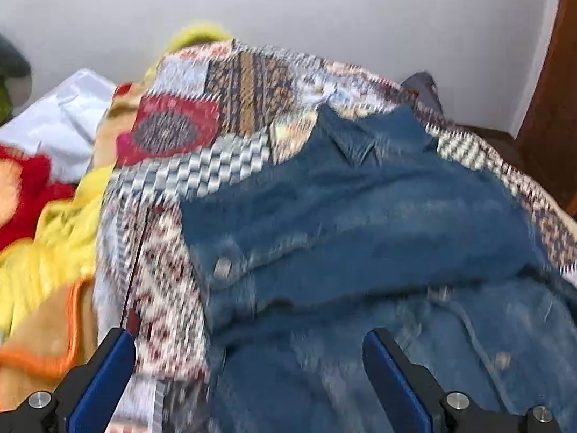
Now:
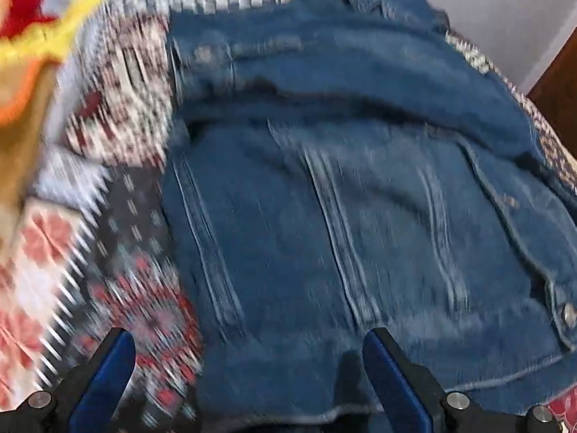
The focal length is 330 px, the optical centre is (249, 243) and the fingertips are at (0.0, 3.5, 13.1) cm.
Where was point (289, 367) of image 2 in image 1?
out of view
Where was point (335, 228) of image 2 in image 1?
out of view
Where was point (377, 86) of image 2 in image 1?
[380, 273]
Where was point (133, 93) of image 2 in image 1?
[165, 303]
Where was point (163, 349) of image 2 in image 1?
out of view
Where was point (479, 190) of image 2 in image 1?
[474, 359]
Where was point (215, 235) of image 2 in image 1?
out of view
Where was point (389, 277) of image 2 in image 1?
out of view
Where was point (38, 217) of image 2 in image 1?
[114, 432]
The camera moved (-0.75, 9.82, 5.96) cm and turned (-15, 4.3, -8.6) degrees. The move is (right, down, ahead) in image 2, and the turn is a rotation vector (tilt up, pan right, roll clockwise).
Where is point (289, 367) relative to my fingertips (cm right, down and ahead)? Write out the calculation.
In image 1: out of view, so can't triangulate
Estimated depth: about 12.5 cm
Right of the camera: about 1.6 cm
Down from the camera: about 5.0 cm
Offset = (right, down, depth) - fingertips = (1.6, 5.0, 12.5) - (0.0, 3.5, 13.1) = (1.6, 1.5, -0.6) cm
Between the fingers? maybe
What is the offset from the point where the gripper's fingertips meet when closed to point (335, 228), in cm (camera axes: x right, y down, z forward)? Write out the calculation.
In image 1: out of view, so can't triangulate
Estimated depth: about 17.2 cm
Right of the camera = (x - centre x) * depth / focal length = (335 - 249) * 17.2 / 330 = 4.5 cm
Down from the camera = (y - centre y) * depth / focal length = (228 - 243) * 17.2 / 330 = -0.8 cm
Offset = (right, down, depth) - fingertips = (4.5, -0.8, 17.2) - (0.0, 3.5, 13.1) = (4.5, -4.3, 4.1) cm
Between the fingers? no
